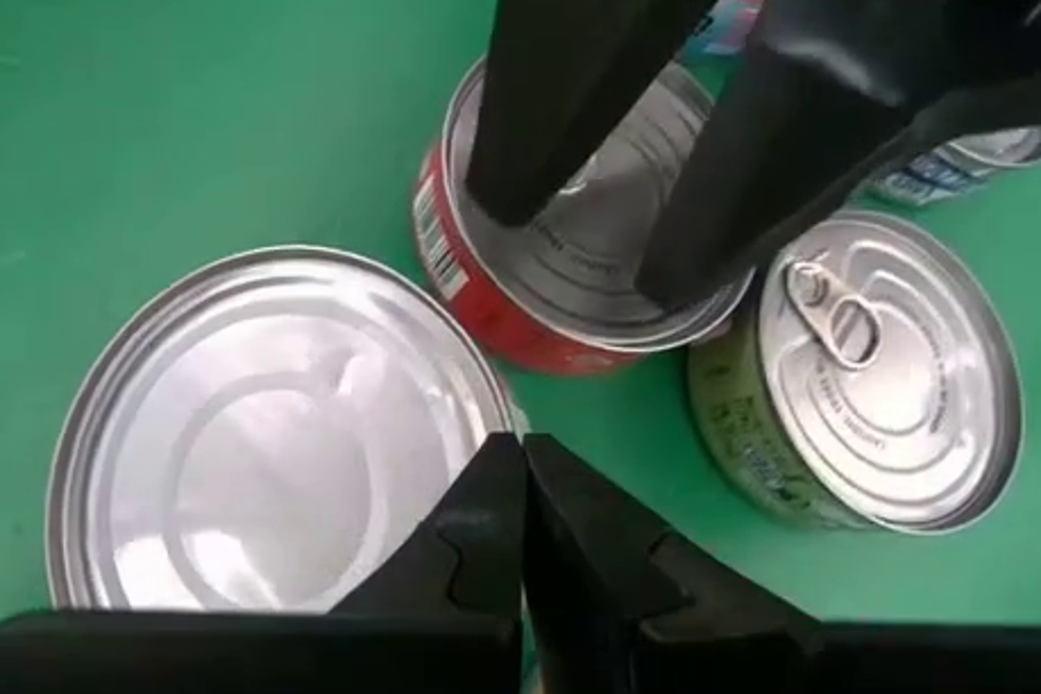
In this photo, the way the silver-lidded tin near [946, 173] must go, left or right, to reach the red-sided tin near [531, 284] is left.
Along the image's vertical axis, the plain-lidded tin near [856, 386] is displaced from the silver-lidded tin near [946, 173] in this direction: down.
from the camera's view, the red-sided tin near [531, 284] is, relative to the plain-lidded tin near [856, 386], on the left.
